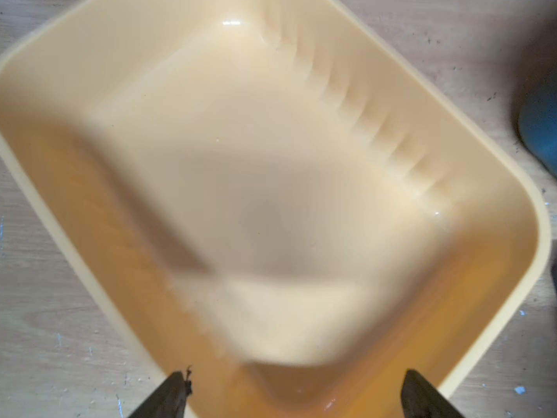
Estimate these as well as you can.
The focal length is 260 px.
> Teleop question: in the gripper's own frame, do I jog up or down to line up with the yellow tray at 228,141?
up
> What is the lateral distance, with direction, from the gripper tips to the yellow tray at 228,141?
left by 0.054 m
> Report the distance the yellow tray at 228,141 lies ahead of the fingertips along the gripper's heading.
about 0.188 m
